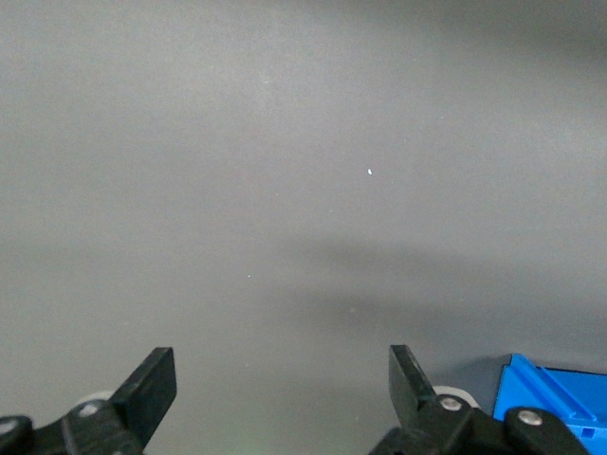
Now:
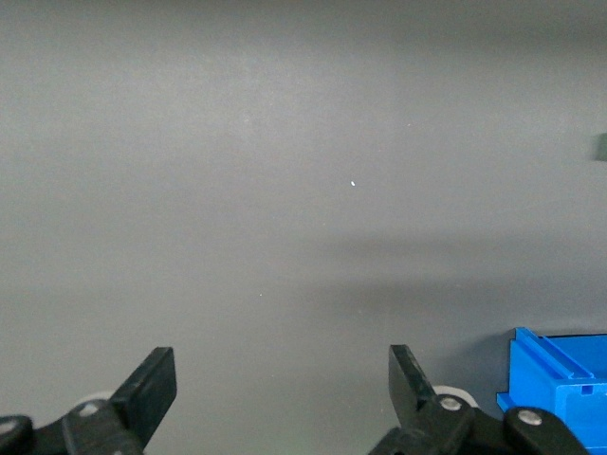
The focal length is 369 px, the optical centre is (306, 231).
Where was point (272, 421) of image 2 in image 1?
[238, 412]
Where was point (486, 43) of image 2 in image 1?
[541, 42]
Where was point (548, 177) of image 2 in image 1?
[577, 201]
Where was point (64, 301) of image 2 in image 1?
[30, 248]
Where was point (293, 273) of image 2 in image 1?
[288, 258]
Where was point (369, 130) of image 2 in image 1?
[397, 116]
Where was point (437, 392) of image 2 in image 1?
on the gripper
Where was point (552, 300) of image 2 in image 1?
[555, 330]
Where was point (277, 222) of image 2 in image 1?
[280, 199]
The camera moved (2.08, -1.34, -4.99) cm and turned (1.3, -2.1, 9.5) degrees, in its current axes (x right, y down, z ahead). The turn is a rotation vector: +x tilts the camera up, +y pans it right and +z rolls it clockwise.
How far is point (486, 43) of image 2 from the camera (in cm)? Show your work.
Same point in image 1: (541, 42)
Lens distortion: small
Without the rotation = (541, 42) rotated by (-1.3, 2.1, -9.5) degrees = (523, 11)
Parallax in x = 523 - 486 = 37 px
Pixels from centre = 523 - 306 = 217 px
Depth = (focal length · move right - pixels from centre · move ahead) / parallax = (369 · 2.08 - 217 · (-4.99)) / 37 = (767.52 - (-1082.83)) / 37 = 1850.35 / 37 = 50.0 cm
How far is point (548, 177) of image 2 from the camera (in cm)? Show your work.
Same point in image 1: (577, 201)
Lens distortion: small
Without the rotation = (577, 201) rotated by (-1.3, 2.1, -9.5) degrees = (589, 162)
Parallax in x = 589 - 548 = 41 px
Pixels from centre = 589 - 306 = 283 px
Depth = (focal length · move right - pixels from centre · move ahead) / parallax = (369 · 2.08 - 283 · (-4.99)) / 41 = (767.52 - (-1412.17)) / 41 = 2179.69 / 41 = 53.2 cm
